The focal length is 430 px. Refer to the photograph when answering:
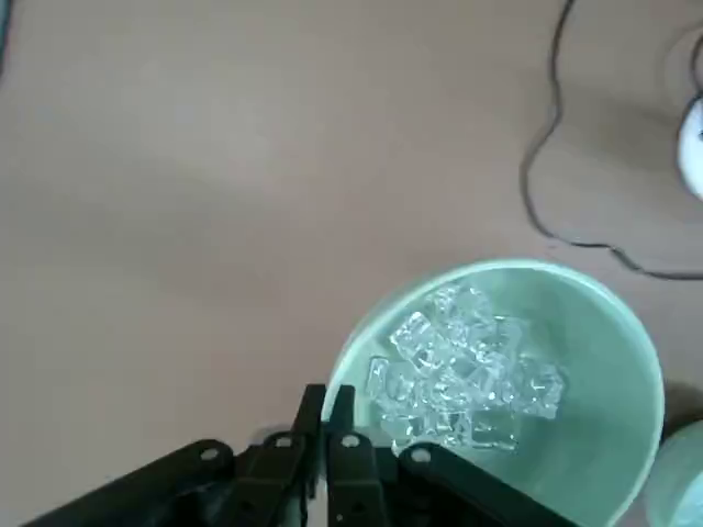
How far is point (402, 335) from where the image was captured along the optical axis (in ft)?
0.618

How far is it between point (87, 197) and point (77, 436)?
27.5 cm

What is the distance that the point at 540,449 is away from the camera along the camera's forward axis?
0.622 ft

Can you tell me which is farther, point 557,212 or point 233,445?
point 233,445

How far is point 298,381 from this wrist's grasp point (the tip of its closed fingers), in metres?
0.329

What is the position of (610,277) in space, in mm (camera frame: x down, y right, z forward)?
(8, 274, 452)

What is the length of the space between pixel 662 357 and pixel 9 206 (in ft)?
2.370

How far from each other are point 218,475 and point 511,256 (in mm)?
407

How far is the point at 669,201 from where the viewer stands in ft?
1.437

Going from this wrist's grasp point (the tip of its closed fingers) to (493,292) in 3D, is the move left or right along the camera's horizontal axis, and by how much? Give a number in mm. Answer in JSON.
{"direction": "right", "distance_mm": 69}

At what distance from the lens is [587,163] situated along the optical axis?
0.432m

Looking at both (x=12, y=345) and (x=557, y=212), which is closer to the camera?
(x=557, y=212)

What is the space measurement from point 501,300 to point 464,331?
0.83 inches

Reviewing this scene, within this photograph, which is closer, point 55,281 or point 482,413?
point 482,413

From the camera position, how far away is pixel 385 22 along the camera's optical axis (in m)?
0.412

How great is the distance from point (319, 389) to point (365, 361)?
0.044 metres

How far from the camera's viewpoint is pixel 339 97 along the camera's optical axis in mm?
424

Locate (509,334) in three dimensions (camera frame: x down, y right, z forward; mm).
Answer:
(29, 69, 189)

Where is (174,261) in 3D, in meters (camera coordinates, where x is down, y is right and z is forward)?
(-0.008, -0.190, 0.452)

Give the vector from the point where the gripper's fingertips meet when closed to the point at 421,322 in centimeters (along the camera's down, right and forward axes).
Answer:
(-2.7, 3.8, 3.2)

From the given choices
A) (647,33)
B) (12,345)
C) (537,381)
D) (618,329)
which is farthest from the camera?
(12,345)

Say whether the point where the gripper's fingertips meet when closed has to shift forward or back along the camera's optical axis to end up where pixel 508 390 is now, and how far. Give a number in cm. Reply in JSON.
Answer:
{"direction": "forward", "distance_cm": 3.6}

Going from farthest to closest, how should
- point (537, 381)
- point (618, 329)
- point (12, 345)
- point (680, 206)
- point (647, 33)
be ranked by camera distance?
point (12, 345) > point (680, 206) > point (647, 33) > point (537, 381) > point (618, 329)

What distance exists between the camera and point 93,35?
415mm

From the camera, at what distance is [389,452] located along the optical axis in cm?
11.0

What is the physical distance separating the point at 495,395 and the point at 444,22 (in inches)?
14.58

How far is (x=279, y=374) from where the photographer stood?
1.546 ft
